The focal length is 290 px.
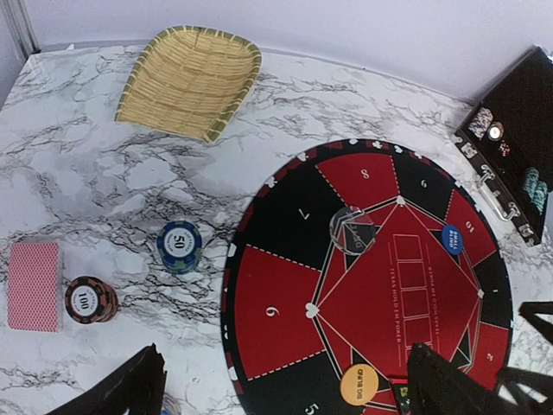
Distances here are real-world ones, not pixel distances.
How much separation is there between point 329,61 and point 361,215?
0.304 meters

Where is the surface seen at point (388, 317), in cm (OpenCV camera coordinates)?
(12.8, 12.5, 32.0)

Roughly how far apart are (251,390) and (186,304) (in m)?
0.108

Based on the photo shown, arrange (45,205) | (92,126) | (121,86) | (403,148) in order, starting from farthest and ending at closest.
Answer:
(403,148), (121,86), (92,126), (45,205)

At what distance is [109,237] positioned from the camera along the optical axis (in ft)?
0.892

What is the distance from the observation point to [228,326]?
0.272 meters

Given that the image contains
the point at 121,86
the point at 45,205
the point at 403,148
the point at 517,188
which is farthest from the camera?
the point at 517,188

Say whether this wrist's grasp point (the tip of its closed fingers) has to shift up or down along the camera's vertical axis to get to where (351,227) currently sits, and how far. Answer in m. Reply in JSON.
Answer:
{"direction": "up", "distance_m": 0.036}

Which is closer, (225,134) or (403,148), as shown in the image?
(225,134)

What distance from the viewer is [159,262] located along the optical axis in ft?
0.914

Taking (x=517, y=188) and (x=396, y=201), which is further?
(x=517, y=188)

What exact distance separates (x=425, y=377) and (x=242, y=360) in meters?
0.224

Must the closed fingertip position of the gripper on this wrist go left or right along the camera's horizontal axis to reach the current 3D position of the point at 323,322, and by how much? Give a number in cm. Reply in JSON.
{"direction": "right", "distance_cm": 4.4}

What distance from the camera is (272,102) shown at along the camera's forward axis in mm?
400

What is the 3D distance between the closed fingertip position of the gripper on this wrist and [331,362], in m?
0.224

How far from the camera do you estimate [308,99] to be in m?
0.422

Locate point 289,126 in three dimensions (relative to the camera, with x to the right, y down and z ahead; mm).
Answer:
(11, -119, 390)

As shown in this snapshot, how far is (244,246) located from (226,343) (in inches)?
4.05

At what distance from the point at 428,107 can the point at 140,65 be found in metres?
0.522

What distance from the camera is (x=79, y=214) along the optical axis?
0.270 m

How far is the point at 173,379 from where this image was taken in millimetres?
239

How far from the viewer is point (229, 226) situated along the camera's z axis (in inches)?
12.36

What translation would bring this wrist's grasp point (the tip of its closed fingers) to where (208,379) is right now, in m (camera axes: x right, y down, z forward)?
(-0.073, 0.109, 0.155)

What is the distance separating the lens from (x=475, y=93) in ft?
1.868

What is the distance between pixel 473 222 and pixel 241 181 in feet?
1.266

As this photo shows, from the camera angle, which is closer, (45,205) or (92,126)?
(45,205)

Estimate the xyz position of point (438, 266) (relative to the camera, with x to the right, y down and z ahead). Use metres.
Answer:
(0.221, 0.075, 0.368)
